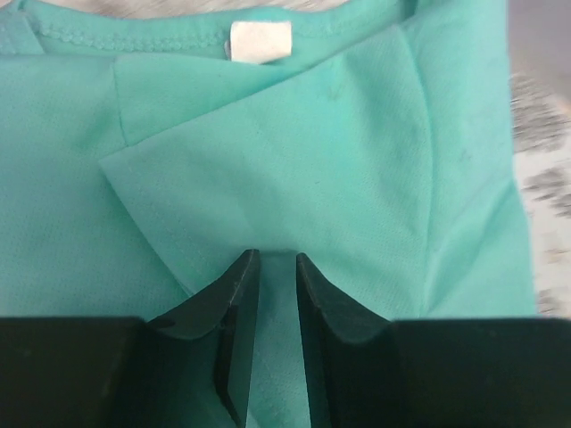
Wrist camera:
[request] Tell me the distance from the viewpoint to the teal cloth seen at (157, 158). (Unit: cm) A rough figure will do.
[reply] 14 centimeters
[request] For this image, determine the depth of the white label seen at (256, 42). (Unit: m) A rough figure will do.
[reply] 0.15 meters
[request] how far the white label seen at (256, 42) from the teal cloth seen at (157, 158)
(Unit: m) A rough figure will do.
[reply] 0.07 meters
